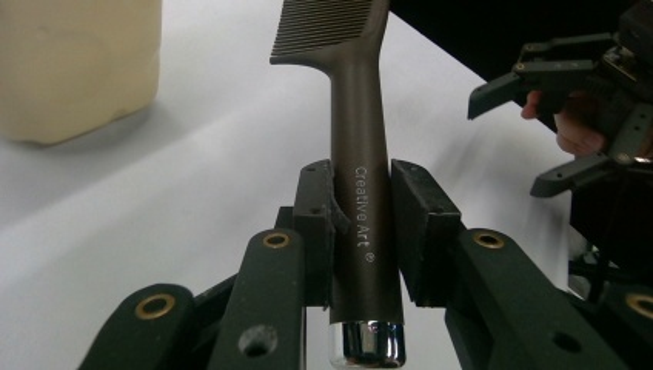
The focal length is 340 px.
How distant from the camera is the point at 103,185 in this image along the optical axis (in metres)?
0.171

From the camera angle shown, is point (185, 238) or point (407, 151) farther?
point (407, 151)

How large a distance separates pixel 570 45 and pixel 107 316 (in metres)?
0.334

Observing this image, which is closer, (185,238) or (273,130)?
(185,238)

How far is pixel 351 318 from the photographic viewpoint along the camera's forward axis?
7.9 centimetres

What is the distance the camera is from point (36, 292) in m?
0.136

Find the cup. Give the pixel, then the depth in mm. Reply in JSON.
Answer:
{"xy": [76, 65], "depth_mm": 142}

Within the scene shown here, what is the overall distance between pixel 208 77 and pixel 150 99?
5.6cm

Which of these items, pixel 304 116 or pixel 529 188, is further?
pixel 529 188

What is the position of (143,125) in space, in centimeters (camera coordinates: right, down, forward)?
(-11.0, -3.6, 20.1)

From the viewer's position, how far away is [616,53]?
0.227m

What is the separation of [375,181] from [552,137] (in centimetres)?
42.2

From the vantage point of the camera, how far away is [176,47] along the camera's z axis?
251 millimetres

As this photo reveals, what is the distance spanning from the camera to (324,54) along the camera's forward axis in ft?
0.417

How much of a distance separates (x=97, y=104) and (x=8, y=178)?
52mm

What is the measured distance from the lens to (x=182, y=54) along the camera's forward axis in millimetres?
249

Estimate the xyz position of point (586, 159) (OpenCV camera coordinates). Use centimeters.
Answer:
(15.4, -1.5, 19.6)

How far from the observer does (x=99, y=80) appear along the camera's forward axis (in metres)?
0.157
